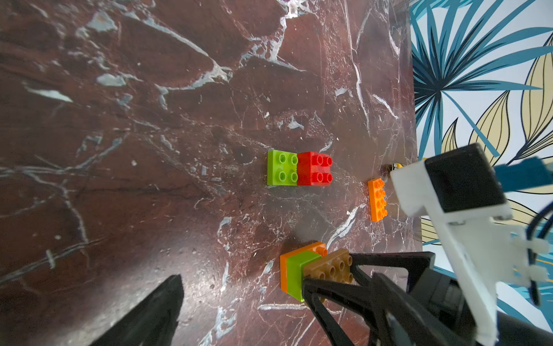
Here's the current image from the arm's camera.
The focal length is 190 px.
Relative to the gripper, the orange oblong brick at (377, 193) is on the right.
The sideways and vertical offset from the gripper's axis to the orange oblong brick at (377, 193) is 0.17 m to the right and 0.09 m down.
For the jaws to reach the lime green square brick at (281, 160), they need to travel 0.01 m to the right, 0.01 m up and 0.11 m forward.
